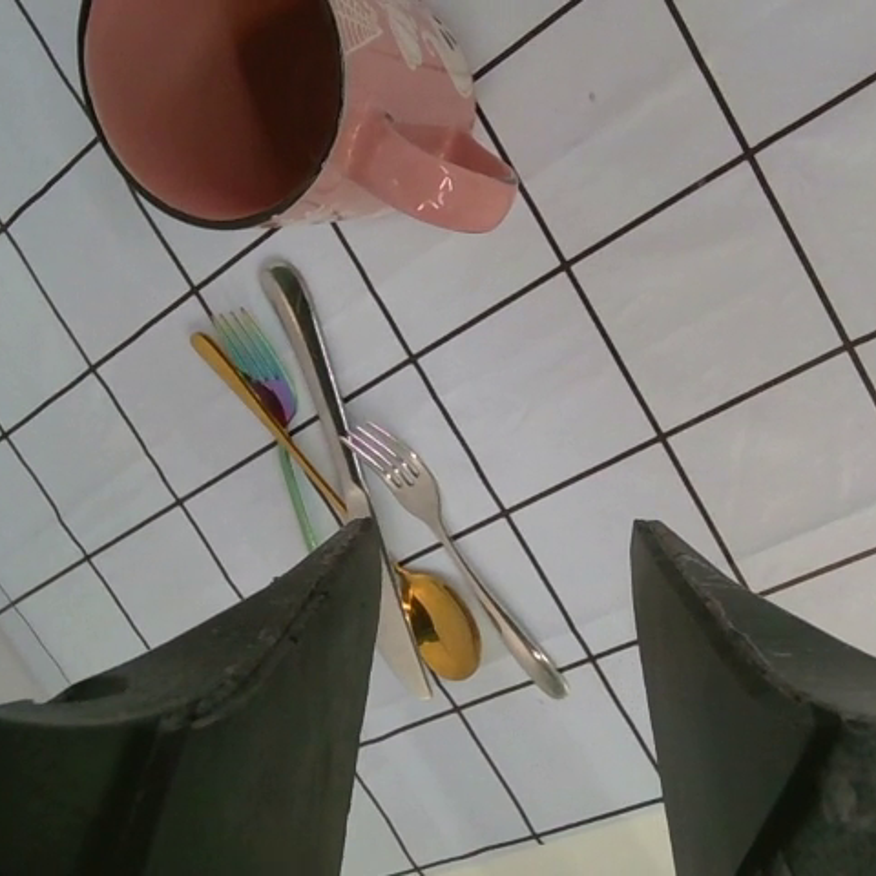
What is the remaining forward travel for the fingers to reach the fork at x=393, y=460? About 15.0 cm.
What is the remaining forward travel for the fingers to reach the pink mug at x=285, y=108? About 22.2 cm.
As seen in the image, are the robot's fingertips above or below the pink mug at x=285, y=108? The robot's fingertips appear below the pink mug at x=285, y=108 in the image.
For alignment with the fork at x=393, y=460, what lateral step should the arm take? 5.5 cm to the left, more or less.
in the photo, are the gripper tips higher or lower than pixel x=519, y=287 The gripper tips are lower in the photo.
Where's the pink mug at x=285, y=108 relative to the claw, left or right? That's left.
